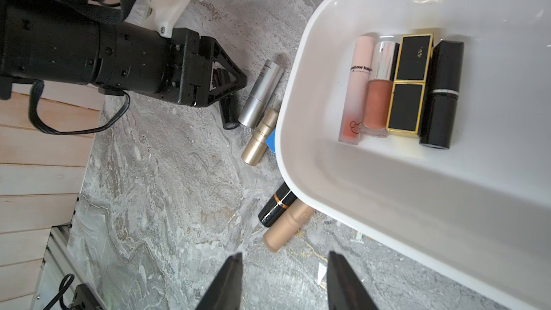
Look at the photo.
[request] Compared with panning left, does panning the camera right carry more or less chance of the square black case at x=409, y=75 blocking the middle of the view?
[reply] More.
[request] Comparing closeness to the camera, which of these claims is a mistake: the silver tube at x=262, y=92 is nearer or the black tube at x=442, y=92 is nearer?
[reply] The silver tube is nearer.
[request] To group a napkin with the storage box at x=518, y=199, which side of the photo, left or right, should it be placed on?
[reply] Right.
[request] Suppose a calibration error shifted a marker from the silver tube at x=262, y=92 to the pink gloss at x=355, y=88. In which direction is the shift, right or left?
[reply] Right.
[request] Would a sideways shift to the camera's right take the gripper away from or toward the pink gloss at x=355, y=88?
[reply] Toward.
